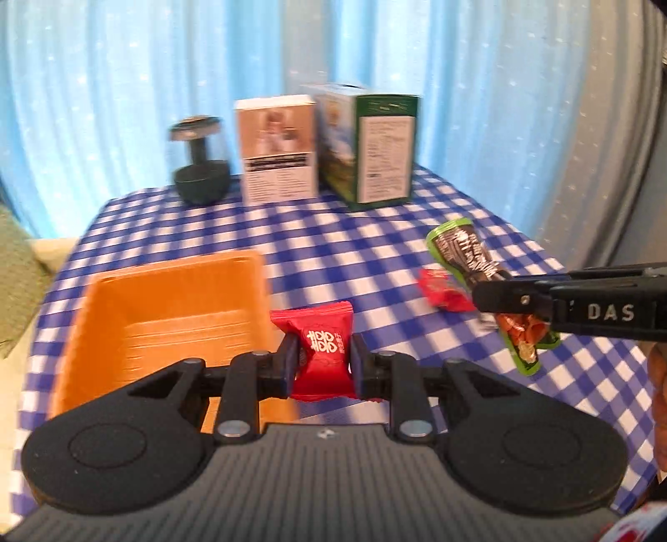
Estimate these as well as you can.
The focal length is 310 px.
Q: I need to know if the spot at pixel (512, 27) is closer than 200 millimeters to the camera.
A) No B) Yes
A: A) No
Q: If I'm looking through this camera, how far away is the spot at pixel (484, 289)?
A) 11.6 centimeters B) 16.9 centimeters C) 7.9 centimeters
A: B) 16.9 centimeters
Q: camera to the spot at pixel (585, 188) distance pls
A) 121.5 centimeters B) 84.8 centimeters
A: B) 84.8 centimeters
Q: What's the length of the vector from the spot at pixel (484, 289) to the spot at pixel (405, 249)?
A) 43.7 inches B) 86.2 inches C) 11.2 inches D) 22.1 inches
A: C) 11.2 inches
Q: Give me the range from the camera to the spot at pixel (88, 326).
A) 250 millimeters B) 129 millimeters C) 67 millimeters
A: A) 250 millimeters
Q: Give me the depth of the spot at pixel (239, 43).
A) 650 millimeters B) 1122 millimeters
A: A) 650 millimeters
